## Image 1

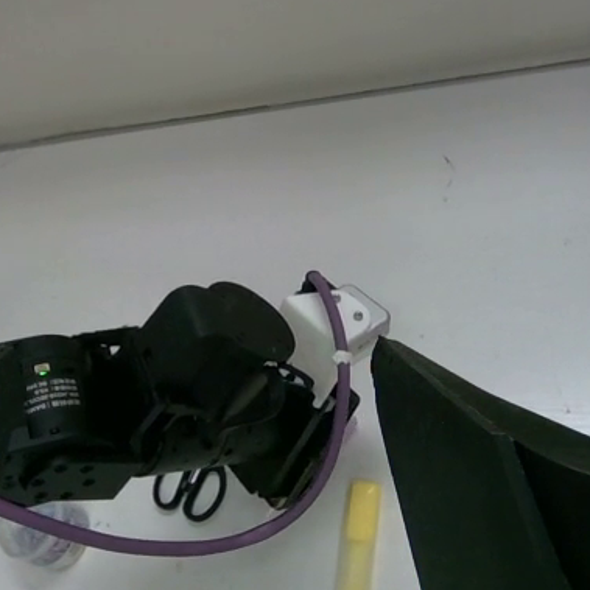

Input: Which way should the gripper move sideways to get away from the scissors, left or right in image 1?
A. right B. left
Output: A
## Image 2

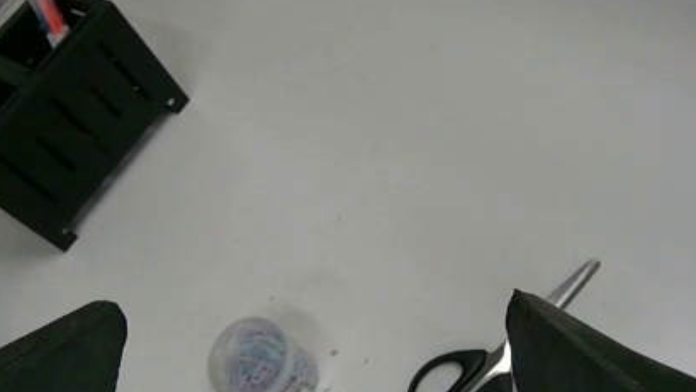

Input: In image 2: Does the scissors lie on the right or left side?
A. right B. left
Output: A
